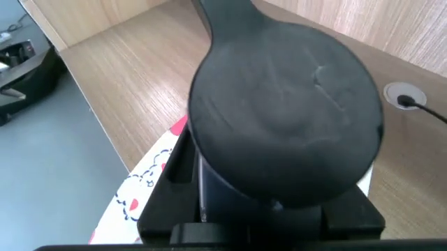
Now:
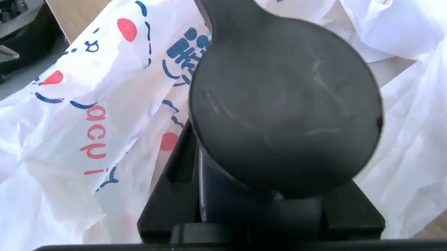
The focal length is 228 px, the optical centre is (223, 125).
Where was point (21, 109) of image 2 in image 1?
[125, 222]
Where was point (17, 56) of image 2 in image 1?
[23, 96]
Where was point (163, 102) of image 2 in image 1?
hidden
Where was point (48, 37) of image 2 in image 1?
[53, 78]
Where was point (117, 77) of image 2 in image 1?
hidden
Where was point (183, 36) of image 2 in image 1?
hidden
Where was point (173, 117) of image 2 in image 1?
hidden
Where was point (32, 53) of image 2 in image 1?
[37, 93]
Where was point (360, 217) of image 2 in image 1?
on the gripper
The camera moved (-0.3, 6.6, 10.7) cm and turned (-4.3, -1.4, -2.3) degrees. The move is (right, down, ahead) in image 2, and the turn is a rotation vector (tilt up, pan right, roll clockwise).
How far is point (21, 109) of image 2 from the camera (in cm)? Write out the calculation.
Same point in image 1: (125, 222)
Lens distortion: small
With the camera's turn undone = (125, 222) rotated by (4.3, 1.4, 2.3) degrees = (131, 198)
Shift in x = 131 - 21 = 110 px
Pixels from centre = 131 - 223 = -92 px
Depth = (focal length * move right - pixels from centre * move ahead) / shift = (228 * (-0.3) - (-92) * 10.7) / 110 = (-68.4 - (-984.4)) / 110 = 916 / 110 = 8.3 cm
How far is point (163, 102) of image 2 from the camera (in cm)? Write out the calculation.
Same point in image 1: hidden, so can't triangulate
Depth by eye ~ 18.0 cm
